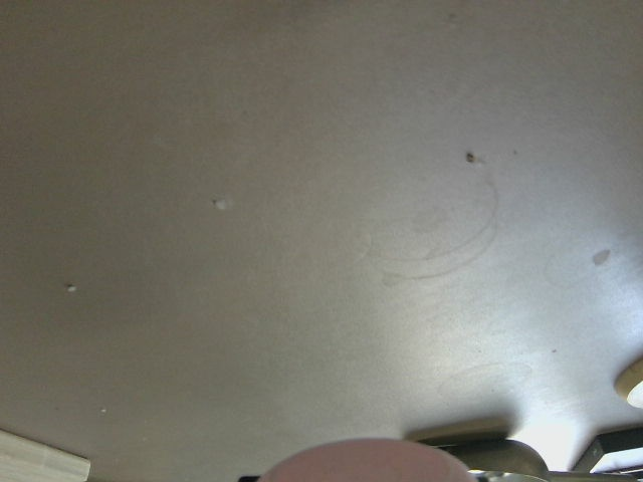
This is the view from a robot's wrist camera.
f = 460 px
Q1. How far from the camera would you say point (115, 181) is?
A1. The depth is 6.2 inches.

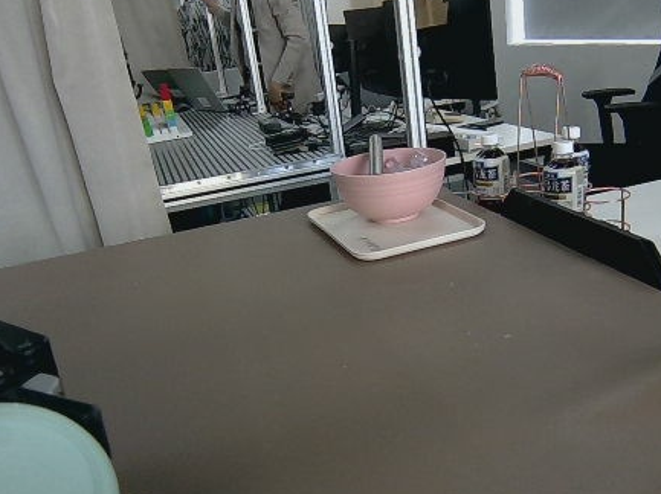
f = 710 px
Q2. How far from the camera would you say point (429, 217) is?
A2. The depth is 46.0 inches.

